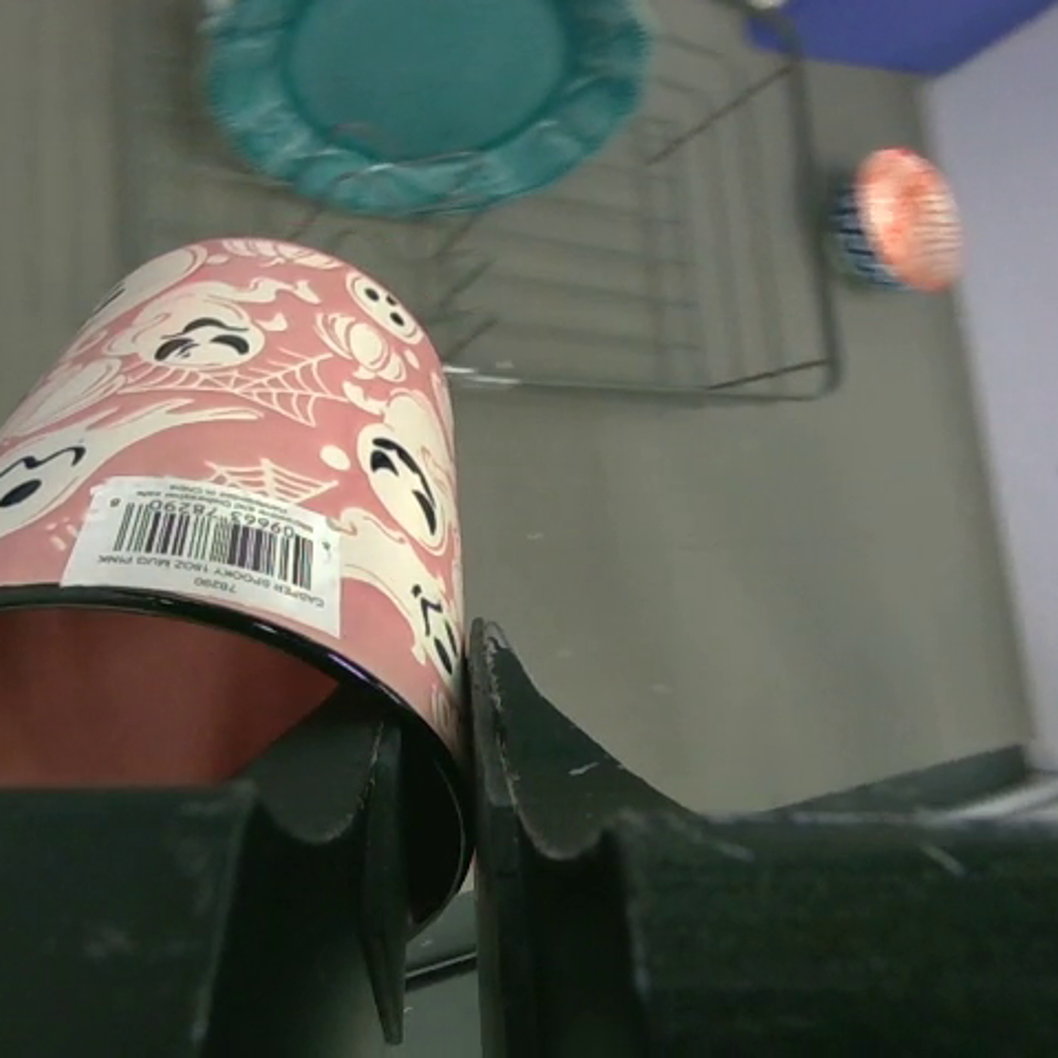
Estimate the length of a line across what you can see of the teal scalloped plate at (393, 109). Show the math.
Physical span: about 20.3 cm
Edges: (212, 108), (635, 108)
Span in pixels = 635 - 212 = 423 px
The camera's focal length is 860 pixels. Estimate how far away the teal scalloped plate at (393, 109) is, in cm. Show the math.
Distance from the camera = focal length * physical span / span in pixels = 860 * 20.3 / 423 = 41.3 cm
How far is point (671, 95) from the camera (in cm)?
64.3
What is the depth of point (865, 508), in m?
0.679
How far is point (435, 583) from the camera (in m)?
0.115
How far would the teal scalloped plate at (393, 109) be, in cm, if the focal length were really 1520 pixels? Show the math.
Distance from the camera = focal length * physical span / span in pixels = 1520 * 20.3 / 423 = 72.9 cm
